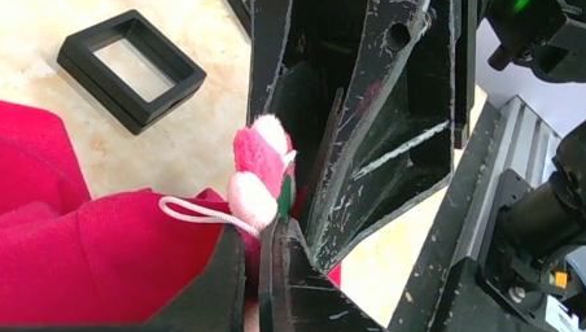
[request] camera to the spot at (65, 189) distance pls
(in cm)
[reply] Approximately 25.0 cm.
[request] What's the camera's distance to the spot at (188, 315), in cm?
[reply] Approximately 8.6 cm.
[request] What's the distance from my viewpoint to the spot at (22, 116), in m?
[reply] Approximately 0.280 m.
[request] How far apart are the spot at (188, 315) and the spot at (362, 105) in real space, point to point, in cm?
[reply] Approximately 10.5 cm.
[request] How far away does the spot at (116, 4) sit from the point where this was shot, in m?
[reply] Approximately 0.401 m.
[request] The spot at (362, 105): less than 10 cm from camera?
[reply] No.
